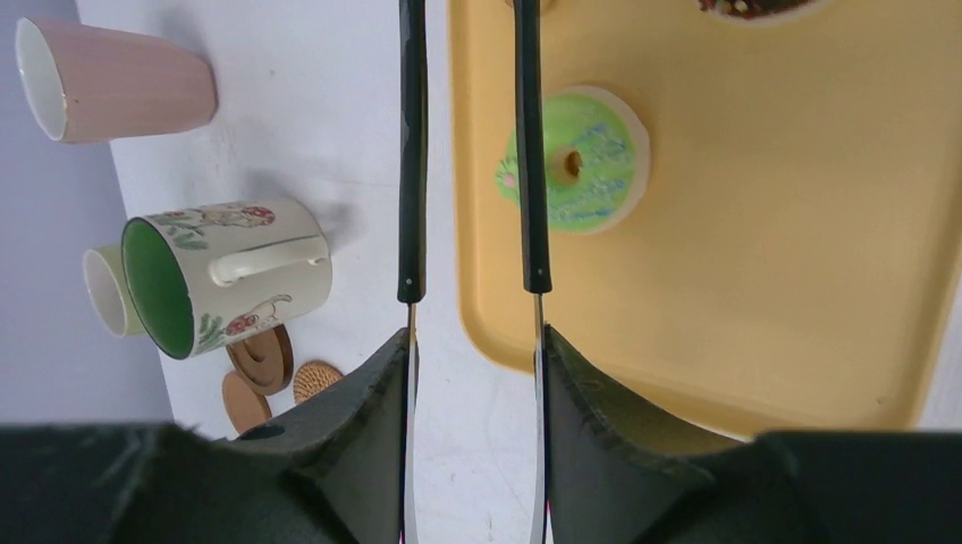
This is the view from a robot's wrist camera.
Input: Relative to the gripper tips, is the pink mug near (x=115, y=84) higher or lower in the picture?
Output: higher
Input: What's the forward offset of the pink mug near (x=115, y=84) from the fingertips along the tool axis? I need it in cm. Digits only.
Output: 24.8
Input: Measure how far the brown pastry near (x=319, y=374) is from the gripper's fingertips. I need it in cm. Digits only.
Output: 32.6
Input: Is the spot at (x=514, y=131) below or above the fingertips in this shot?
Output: above
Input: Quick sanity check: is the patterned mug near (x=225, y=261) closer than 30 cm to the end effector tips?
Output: yes
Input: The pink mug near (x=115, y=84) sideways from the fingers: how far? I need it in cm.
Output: left 26.4
